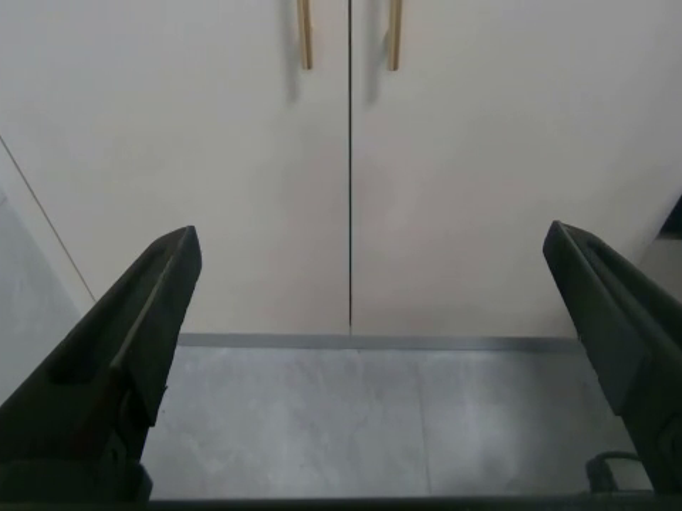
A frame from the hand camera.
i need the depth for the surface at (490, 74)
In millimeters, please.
476 millimeters

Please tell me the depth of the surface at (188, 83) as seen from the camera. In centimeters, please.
48.6 centimeters

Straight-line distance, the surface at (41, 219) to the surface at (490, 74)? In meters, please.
0.584 meters

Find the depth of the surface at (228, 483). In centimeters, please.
70.7 centimeters

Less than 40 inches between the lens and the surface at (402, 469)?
yes

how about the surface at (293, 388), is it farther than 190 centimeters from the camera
no

